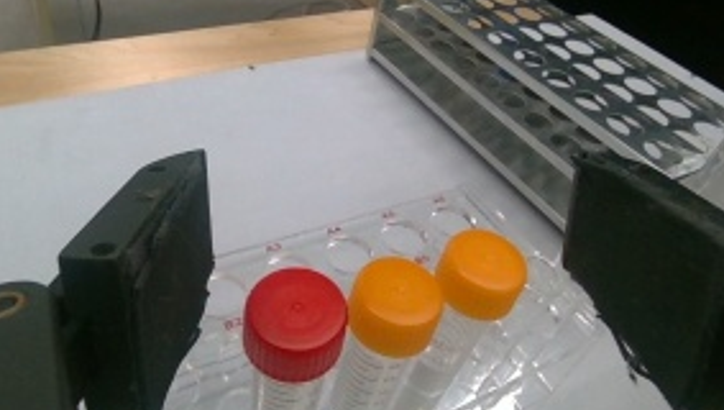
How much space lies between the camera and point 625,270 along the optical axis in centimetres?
8.8

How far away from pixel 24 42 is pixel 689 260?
1910 mm

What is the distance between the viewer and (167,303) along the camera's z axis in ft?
0.253

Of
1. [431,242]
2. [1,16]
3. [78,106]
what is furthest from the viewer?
[1,16]

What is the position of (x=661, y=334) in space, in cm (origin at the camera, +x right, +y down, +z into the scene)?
(4.2, 1.8, 8.0)

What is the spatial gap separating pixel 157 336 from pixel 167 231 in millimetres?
14

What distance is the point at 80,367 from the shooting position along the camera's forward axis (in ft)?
0.217

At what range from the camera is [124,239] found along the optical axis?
6.8cm

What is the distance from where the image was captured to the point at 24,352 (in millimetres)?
55

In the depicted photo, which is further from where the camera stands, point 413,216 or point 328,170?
point 328,170

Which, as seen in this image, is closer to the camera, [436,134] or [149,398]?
[149,398]

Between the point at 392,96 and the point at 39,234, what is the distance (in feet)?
0.827

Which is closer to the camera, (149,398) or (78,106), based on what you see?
(149,398)

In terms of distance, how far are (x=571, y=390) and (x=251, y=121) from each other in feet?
0.782

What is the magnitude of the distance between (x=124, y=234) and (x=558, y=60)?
0.319 m

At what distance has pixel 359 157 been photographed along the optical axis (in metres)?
0.353

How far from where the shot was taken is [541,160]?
1.083 ft

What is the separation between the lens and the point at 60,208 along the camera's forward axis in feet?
0.913

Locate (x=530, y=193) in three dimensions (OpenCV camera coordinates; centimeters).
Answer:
(10.1, -0.7, 34.1)

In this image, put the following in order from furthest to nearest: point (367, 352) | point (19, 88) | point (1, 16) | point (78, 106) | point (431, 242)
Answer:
point (1, 16) → point (19, 88) → point (78, 106) → point (431, 242) → point (367, 352)

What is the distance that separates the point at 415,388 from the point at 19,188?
0.237 m

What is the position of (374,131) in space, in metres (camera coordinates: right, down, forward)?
(0.008, -0.050, 0.376)

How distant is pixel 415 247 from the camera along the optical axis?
0.210m
